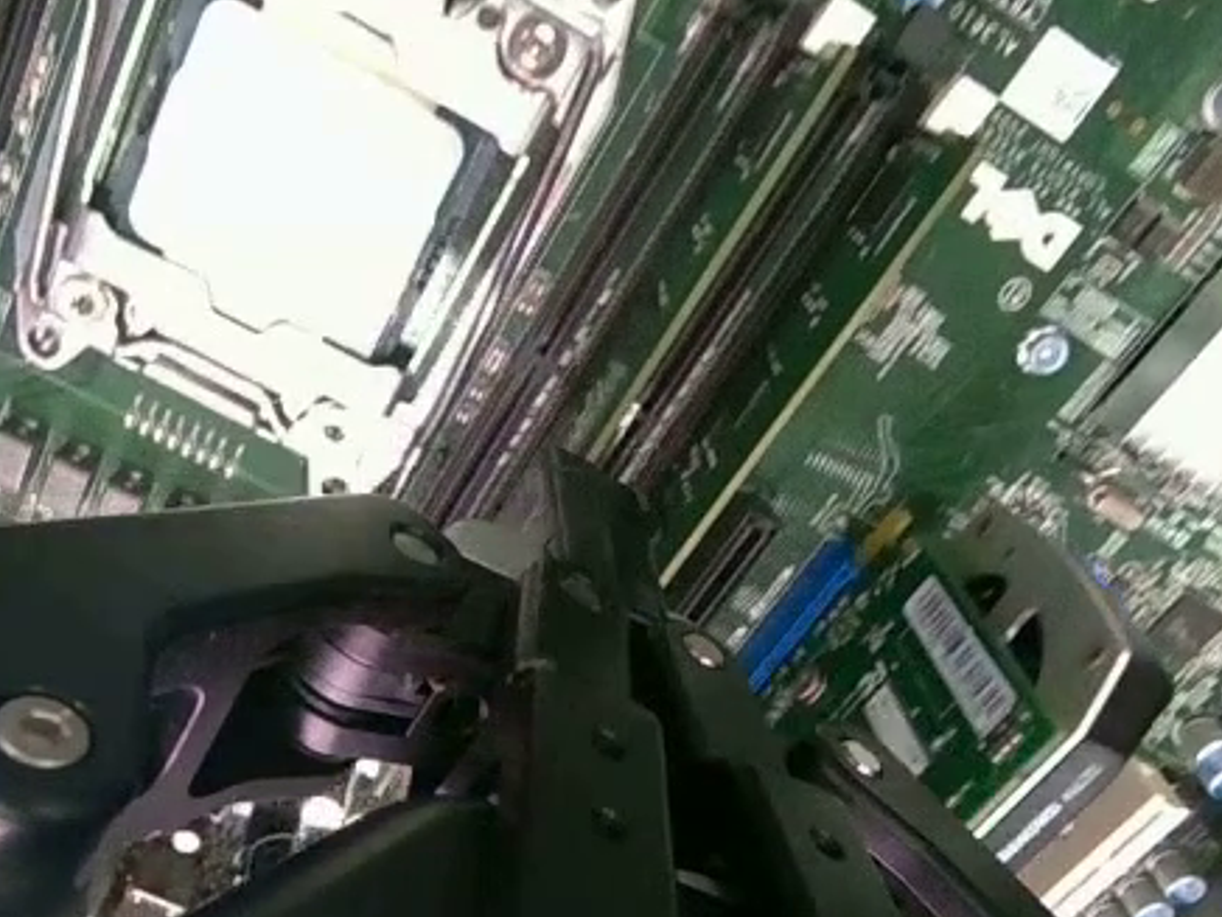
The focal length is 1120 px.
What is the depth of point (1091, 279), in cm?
18.0
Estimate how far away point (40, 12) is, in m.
0.165
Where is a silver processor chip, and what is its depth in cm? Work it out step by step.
Location: (292, 178)
Edges: (159, 118), (420, 248)
Apparent size = √((420 − 159)² + (248 − 118)²) = 292 px
Actual size ≈ 4.3 cm
Depth = focal length × actual size ÷ apparent size = 1120 × 4.3 ÷ 292 = 16.5 cm
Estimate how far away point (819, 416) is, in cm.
19.4
